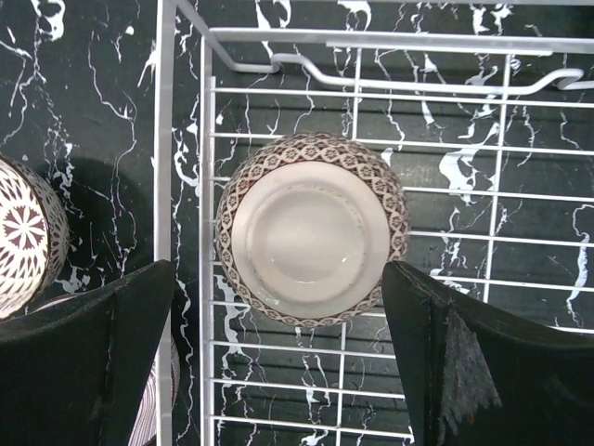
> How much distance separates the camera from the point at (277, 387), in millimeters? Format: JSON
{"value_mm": 282}
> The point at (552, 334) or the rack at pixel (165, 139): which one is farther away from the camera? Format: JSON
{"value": "rack at pixel (165, 139)"}
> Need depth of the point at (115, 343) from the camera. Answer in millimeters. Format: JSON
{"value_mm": 99}
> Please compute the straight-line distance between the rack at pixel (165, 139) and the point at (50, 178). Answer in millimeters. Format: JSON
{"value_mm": 174}
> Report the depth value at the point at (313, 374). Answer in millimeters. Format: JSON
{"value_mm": 279}
